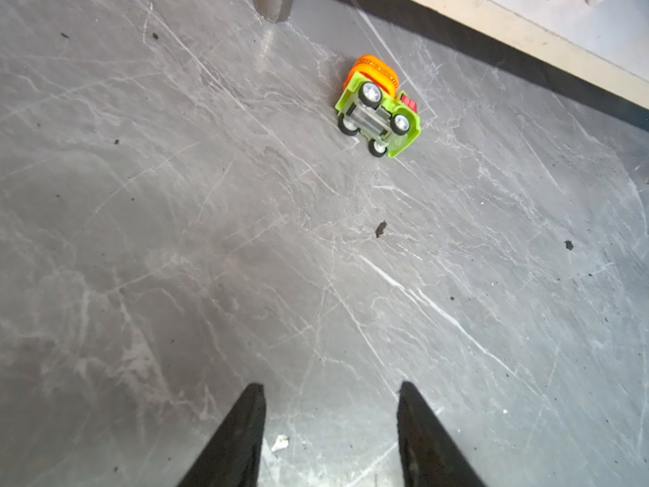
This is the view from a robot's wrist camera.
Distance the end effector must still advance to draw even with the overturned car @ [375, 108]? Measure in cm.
Approximately 11.5 cm
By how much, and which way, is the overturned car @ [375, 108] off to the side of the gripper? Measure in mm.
Right 26 mm
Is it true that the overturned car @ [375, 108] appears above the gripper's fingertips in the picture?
Yes
